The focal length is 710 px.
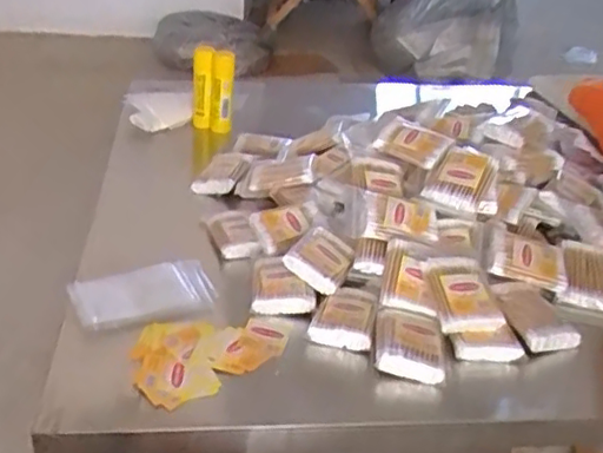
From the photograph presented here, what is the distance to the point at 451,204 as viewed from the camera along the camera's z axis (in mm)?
713

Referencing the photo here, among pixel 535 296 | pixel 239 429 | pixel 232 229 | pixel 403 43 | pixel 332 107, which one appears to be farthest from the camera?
pixel 403 43

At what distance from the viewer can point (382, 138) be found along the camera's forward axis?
776 millimetres

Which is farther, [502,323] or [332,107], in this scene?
[332,107]

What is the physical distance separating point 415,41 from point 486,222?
1.743m

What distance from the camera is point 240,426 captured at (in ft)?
1.718

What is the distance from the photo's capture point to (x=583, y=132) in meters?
1.044

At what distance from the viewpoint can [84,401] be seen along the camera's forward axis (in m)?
0.530

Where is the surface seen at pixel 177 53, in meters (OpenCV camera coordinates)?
(-0.449, -0.624, 2.562)

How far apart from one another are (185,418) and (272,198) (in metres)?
0.331

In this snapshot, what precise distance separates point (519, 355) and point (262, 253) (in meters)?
0.261

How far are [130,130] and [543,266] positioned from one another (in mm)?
601

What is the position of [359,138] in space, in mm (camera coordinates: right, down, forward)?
(66, -99, 810)

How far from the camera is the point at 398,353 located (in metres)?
0.585

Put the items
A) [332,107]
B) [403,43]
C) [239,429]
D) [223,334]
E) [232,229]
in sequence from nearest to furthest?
[239,429], [223,334], [232,229], [332,107], [403,43]

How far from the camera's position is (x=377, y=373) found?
1.943ft

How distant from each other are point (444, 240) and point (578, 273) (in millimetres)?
172

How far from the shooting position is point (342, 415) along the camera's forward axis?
543 millimetres

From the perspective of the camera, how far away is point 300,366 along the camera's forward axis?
0.602 metres

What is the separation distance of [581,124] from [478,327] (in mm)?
544

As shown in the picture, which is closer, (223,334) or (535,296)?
(223,334)

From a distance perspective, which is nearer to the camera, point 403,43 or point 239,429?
point 239,429

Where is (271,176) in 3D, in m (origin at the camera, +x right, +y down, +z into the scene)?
(-0.034, -0.057, 0.816)
